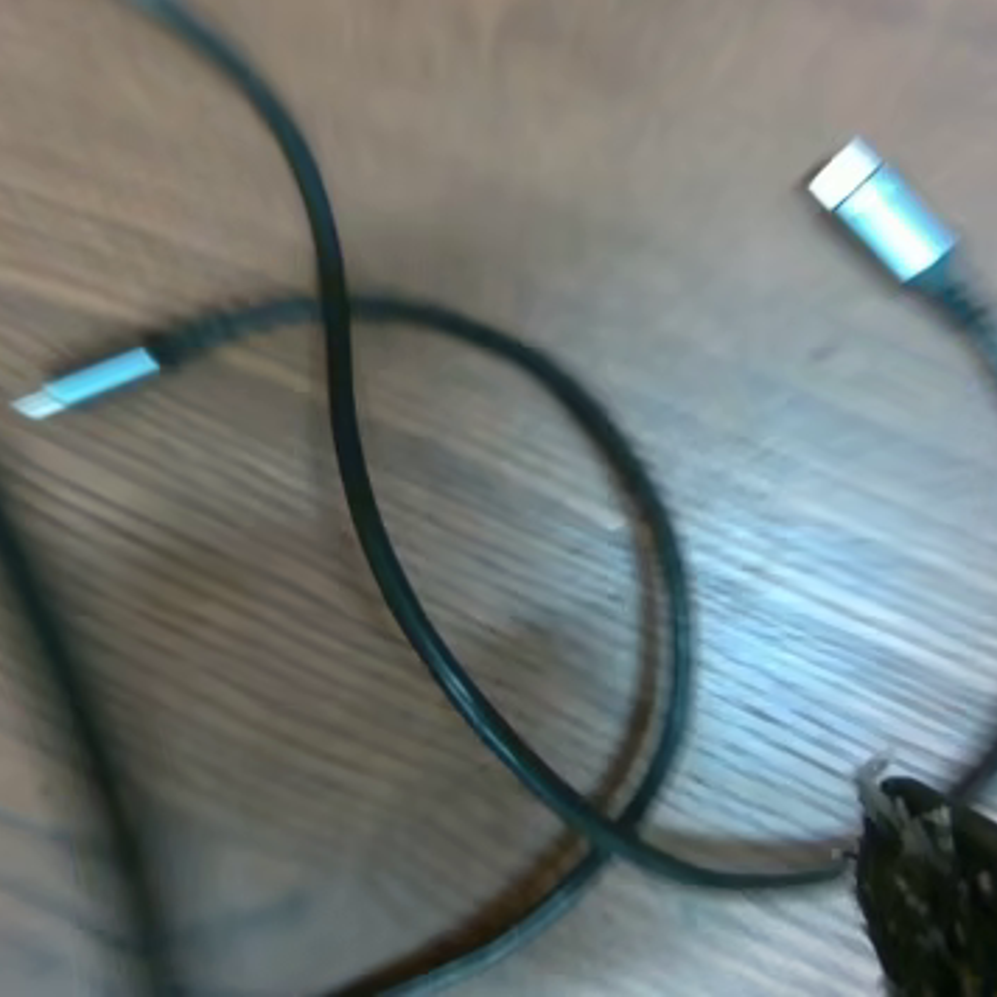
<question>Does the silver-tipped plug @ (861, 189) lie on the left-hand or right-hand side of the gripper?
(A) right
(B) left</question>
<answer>(A)</answer>
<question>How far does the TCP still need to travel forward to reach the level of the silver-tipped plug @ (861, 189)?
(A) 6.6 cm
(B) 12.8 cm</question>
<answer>(B)</answer>
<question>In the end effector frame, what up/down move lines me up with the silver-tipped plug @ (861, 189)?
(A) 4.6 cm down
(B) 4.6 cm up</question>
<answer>(B)</answer>
